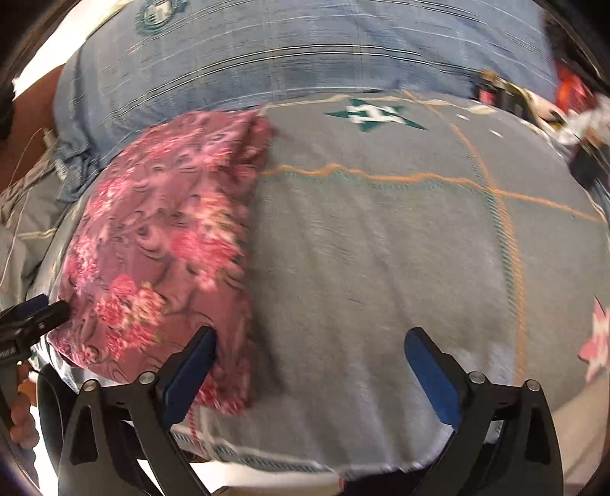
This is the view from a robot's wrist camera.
> Quick one: depth of point (257, 248)?
roughly 0.150 meters
> depth check: point (185, 395) vs point (432, 171), which is farther
point (432, 171)
> If you measured from the camera, how much farther would point (372, 62) be than point (299, 232)?
roughly 0.157 meters
> Which has the lower depth value, point (166, 136) or point (174, 85)?
point (166, 136)
> what is distance between point (166, 136) and point (185, 395)
roughly 0.283 meters
> Please give distance of point (372, 62) from point (432, 171).
roughly 0.329 meters
